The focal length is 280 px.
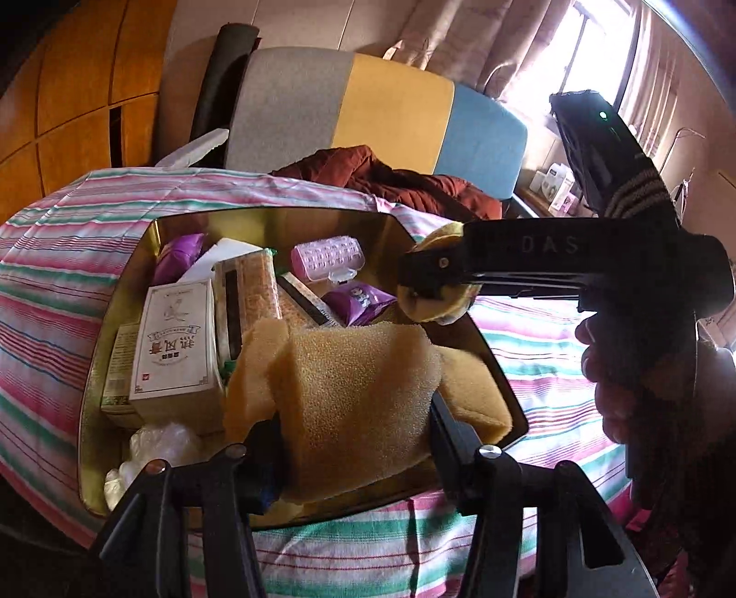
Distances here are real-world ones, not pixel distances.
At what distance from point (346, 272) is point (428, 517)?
0.723 ft

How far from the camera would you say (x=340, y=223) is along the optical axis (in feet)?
1.02

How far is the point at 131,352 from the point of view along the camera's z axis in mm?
145

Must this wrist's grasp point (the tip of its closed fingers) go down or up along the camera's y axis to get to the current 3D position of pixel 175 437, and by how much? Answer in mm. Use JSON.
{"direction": "down", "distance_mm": 26}

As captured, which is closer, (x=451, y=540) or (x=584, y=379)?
(x=451, y=540)

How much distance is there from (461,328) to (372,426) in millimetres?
161

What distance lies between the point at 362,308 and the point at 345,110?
88.7cm

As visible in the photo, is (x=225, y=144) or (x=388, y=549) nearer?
(x=388, y=549)

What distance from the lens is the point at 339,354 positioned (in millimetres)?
98

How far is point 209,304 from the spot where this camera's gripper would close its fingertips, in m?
0.11

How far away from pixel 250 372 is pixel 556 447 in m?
0.28

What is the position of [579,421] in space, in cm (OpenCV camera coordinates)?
(25.4, 11.6, 24.3)

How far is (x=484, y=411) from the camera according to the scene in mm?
145

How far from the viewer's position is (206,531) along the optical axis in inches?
1.67

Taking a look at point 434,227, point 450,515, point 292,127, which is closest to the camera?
point 450,515

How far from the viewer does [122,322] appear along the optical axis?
0.531 ft

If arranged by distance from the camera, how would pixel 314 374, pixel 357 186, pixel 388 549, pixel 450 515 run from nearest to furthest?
pixel 314 374 → pixel 388 549 → pixel 450 515 → pixel 357 186

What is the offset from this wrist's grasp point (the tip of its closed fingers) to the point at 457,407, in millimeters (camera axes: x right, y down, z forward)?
(53, 13, 14)

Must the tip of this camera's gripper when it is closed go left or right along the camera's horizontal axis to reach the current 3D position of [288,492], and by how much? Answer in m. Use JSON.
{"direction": "left", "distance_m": 0.024}

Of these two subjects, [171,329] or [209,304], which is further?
[209,304]

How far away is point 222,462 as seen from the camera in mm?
68

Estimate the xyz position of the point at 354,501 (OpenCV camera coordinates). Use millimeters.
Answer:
(-4, 113, 154)

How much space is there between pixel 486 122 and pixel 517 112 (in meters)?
0.45

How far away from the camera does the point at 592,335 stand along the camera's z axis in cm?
10.2

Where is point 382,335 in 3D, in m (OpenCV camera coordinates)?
(0.008, 0.005, 0.110)

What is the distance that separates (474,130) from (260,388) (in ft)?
3.71

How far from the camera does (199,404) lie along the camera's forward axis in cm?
12.7
